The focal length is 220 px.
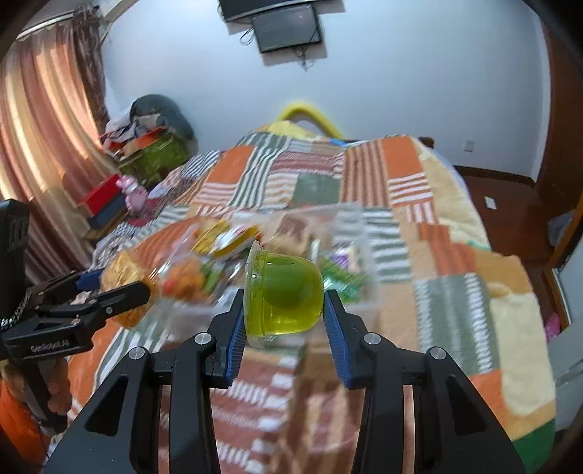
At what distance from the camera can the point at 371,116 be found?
4.074ft

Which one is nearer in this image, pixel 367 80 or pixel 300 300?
pixel 300 300

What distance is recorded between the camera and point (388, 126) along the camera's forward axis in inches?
49.60

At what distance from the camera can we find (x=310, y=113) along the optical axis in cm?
130.3

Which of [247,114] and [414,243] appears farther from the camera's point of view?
[247,114]

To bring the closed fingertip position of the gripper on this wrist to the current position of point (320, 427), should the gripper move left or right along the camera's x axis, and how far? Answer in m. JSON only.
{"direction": "right", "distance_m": 0.031}

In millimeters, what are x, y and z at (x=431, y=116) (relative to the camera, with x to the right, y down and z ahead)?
(986, -841, 1101)

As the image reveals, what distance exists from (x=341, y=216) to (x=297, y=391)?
8.45 inches

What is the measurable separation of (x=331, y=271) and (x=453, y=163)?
1733 mm

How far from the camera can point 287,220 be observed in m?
0.248

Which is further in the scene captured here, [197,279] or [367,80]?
[367,80]

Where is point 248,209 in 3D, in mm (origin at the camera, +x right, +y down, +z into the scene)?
(-89, -80, 543)

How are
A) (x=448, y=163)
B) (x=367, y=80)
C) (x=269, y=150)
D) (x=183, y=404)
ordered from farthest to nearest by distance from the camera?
1. (x=367, y=80)
2. (x=269, y=150)
3. (x=448, y=163)
4. (x=183, y=404)

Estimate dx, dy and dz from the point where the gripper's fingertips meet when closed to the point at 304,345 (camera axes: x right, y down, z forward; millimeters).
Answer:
(20, 72, 92)

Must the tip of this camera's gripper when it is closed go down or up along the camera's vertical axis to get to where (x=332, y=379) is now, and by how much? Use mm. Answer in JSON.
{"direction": "down", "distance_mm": 95}

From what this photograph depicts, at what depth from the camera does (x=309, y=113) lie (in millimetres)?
1304

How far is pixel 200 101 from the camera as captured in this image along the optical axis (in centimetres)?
136.8

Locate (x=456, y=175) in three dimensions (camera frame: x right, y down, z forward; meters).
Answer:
(0.438, -0.170, 0.435)

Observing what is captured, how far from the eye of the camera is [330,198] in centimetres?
51.5

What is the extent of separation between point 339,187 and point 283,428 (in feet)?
1.653

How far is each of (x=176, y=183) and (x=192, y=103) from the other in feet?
2.773

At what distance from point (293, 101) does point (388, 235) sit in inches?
52.28

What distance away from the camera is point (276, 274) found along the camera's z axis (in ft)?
0.364

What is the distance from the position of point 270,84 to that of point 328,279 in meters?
1.486

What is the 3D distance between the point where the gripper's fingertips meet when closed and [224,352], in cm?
6.3

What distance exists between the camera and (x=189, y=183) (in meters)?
1.005

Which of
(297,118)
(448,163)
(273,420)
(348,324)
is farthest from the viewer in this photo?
(297,118)
